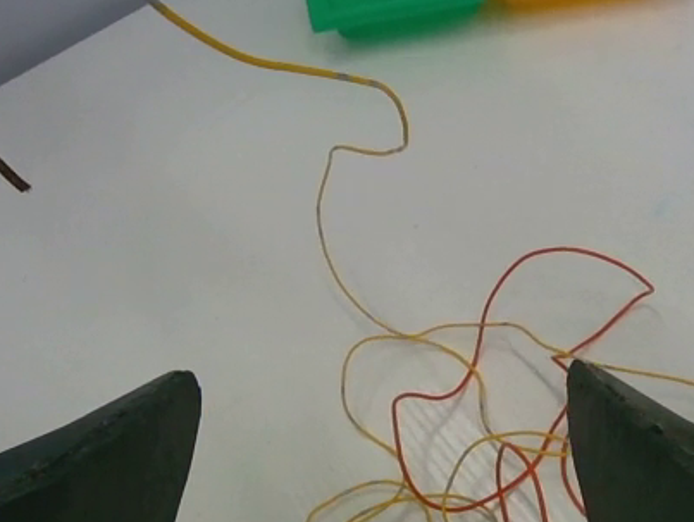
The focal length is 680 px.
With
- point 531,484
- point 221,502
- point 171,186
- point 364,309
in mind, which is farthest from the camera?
point 171,186

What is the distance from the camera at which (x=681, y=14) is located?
1.372ft

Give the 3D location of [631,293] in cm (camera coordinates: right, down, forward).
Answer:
(13.3, 1.5, 30.8)

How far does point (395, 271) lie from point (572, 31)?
0.696 feet

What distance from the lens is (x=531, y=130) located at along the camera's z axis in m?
0.395

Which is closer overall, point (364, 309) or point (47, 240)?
point (364, 309)

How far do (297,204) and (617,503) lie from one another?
0.324m

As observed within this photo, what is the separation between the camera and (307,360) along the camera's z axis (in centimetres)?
34.2

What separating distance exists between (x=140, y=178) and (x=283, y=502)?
0.269 m

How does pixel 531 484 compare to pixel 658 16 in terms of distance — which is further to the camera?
pixel 658 16

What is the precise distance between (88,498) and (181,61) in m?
0.509

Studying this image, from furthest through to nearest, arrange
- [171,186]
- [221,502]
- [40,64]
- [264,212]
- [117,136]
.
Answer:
[40,64]
[117,136]
[171,186]
[264,212]
[221,502]

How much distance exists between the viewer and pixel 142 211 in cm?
45.7

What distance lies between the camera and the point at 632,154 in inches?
14.19

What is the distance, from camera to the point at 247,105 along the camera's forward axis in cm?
49.6

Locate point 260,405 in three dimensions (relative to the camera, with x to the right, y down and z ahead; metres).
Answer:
(-0.042, 0.071, 0.334)

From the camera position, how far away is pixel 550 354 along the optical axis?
11.91 inches

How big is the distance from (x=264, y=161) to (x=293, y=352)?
15.3 cm

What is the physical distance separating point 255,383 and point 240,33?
329 millimetres

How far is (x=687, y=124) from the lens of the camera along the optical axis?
36.1cm

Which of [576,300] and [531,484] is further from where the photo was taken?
[576,300]

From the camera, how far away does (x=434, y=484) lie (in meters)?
0.281

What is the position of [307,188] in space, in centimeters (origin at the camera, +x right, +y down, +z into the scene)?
(-2.3, -4.4, 42.2)
